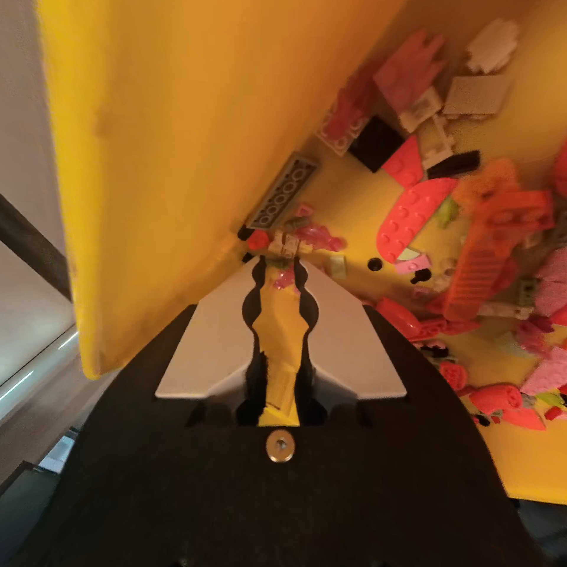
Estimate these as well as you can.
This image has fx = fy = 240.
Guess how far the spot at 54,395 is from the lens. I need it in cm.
172.3
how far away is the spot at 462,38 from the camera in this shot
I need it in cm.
7.4
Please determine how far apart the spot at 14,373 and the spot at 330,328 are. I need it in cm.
264.5
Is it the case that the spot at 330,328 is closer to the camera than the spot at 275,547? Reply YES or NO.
NO
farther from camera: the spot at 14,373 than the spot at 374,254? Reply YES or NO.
YES
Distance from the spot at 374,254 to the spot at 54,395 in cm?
247.6
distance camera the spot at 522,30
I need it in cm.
7.0
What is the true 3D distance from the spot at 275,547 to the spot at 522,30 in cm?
14.1
